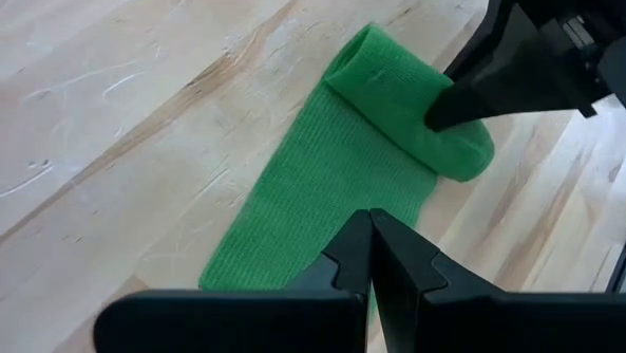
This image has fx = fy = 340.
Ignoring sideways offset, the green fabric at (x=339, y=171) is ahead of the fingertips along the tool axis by 8.8 centimeters.
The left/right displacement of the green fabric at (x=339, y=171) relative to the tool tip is 1.1 centimeters to the left.
